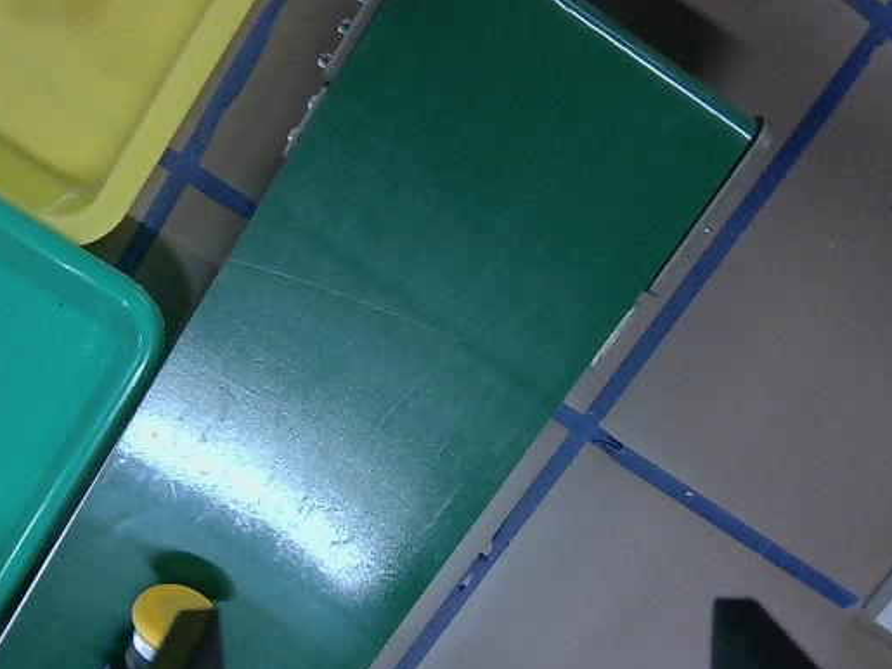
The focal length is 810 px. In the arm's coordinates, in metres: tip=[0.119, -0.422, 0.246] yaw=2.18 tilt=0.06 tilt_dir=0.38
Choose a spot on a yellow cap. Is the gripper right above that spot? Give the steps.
Yellow cap: pixel (158, 607)
Where the gripper would land: (437, 396)
Gap right in the image ≈ -0.123 m
Gap up in the image ≈ -0.092 m
Image right, in the arm's axes = (cos(yaw), sin(yaw)) = (cos(2.18), sin(2.18)) = (-0.572, 0.820)
Image up, in the arm's axes = (-sin(yaw), cos(yaw)) = (-0.820, -0.572)
Move = gap right × image right + gap up × image up = -0.123 × (-0.572, 0.820) + (-0.092) × (-0.820, -0.572) = (0.146, -0.048) m
Target = tip + move = (0.119, -0.422) + (0.146, -0.048) = (0.265, -0.470) m
Length of the move = √(0.146² + (-0.048)²) = 0.154 m
Lined up (within 0.02 m)? 0.154 ≥ 0.02, so no
